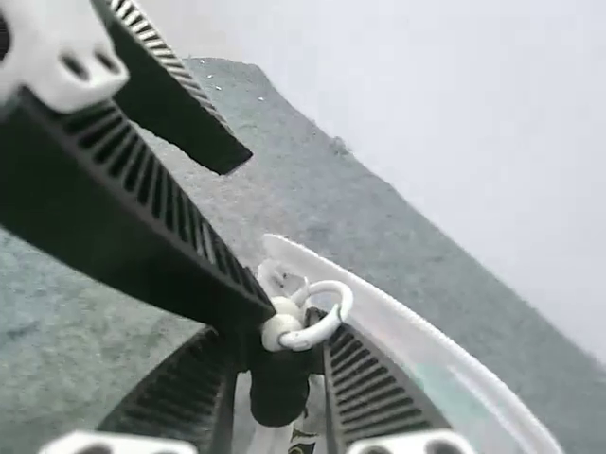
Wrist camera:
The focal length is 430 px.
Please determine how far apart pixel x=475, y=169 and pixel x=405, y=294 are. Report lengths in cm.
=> 18.9 centimetres.
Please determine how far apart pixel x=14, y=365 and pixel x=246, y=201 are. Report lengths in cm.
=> 23.3 centimetres.
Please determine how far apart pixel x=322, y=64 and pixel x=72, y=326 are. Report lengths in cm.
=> 48.9 centimetres.
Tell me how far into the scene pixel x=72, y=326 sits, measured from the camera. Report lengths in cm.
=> 27.7 centimetres.
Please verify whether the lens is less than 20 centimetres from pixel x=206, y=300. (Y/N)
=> Y.
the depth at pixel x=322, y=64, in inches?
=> 24.5 inches.
